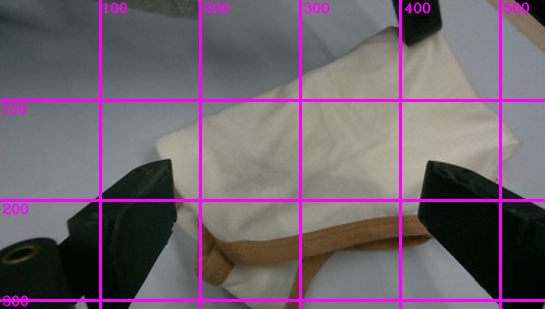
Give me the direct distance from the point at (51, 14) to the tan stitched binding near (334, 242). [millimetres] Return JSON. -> {"value_mm": 257}
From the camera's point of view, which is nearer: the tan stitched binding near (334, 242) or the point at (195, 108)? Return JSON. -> {"value": "tan stitched binding near (334, 242)"}
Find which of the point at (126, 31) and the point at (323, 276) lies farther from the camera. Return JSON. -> {"value": "point at (126, 31)"}
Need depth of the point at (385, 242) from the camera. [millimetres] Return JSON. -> {"value_mm": 174}
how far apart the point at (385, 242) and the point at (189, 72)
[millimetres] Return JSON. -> {"value_mm": 178}
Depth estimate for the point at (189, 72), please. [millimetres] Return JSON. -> {"value_mm": 206}
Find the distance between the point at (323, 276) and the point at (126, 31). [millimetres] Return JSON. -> {"value_mm": 223}
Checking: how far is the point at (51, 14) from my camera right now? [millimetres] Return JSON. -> {"value_mm": 208}
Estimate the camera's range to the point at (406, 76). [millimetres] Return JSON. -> {"value_mm": 203}
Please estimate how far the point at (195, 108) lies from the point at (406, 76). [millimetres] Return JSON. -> {"value_mm": 154}
